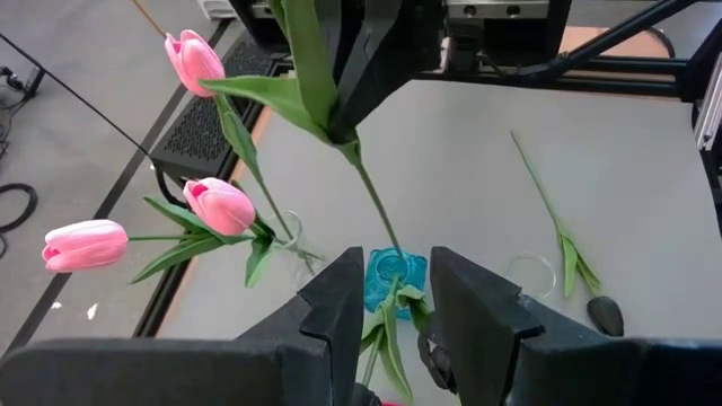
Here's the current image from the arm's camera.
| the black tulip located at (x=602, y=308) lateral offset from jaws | 10.7 inches right |
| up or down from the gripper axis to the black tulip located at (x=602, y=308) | down |
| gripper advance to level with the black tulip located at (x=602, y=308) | 10.5 inches |
